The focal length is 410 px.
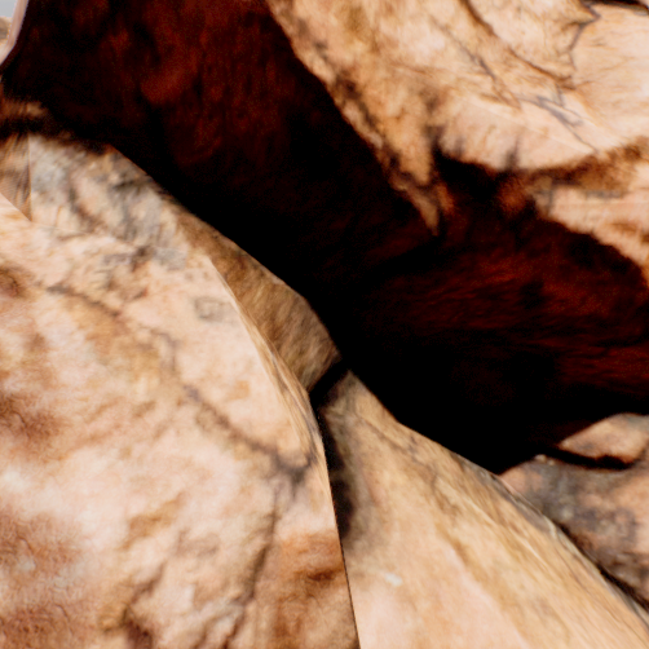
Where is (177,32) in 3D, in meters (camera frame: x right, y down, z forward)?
(-1.30, -2.58, 3.42)

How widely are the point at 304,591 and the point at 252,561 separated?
0.40m

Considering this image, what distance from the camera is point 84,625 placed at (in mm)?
2698

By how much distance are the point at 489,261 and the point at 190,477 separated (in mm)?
3469

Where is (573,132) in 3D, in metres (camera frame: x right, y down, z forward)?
(2.61, -2.02, 4.25)

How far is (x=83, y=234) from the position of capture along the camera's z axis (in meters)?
3.81

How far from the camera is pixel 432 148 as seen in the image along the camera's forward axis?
4.03m

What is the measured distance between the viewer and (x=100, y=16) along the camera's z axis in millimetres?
3456

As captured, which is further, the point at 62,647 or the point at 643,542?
the point at 643,542

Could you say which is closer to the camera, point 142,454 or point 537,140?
point 142,454

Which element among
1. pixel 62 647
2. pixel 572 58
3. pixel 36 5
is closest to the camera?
pixel 62 647

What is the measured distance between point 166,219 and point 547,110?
4201mm

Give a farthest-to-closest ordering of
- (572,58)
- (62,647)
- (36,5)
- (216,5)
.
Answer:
(572,58) > (36,5) > (216,5) > (62,647)

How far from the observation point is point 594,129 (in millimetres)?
4452

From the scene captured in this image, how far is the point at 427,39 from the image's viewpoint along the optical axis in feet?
13.7

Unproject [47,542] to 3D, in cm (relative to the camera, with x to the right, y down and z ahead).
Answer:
(-177, 138, 271)

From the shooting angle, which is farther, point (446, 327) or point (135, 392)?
point (446, 327)

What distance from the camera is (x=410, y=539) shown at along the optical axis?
4320 mm

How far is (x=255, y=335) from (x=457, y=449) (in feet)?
12.4

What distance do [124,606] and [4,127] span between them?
4.48m

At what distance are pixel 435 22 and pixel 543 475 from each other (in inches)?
232

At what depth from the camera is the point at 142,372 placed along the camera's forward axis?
3.12 m

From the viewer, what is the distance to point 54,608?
2.68m
